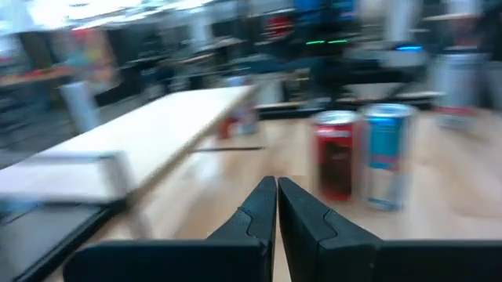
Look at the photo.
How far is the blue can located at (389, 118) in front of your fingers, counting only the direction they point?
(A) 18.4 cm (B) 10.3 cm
(A)
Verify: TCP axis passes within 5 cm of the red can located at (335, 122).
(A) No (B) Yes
(A)
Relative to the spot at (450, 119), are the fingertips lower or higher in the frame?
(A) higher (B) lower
(B)
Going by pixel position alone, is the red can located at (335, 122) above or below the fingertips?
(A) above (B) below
(A)
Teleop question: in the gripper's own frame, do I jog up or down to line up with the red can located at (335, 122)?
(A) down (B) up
(A)
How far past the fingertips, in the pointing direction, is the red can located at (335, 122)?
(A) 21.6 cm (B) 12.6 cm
(A)
